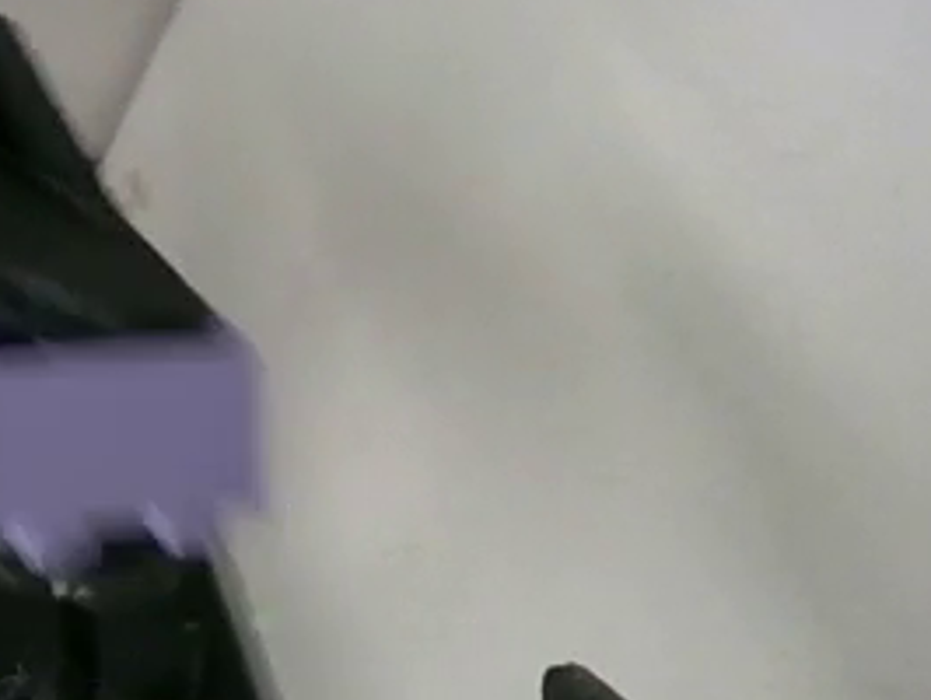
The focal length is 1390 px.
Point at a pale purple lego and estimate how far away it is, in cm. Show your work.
Position in the image: (110, 439)
Endpoints: (105, 342), (119, 537)
Size in the image = √((119 − 105)² + (537 − 342)²) = 196 px
Actual size ≈ 2.2 cm
Distance from the camera = focal length × actual size ÷ size in the image = 1390 × 2.2 ÷ 196 = 15.6 cm
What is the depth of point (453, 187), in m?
0.50
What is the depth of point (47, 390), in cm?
15.0
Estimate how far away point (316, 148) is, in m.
0.57
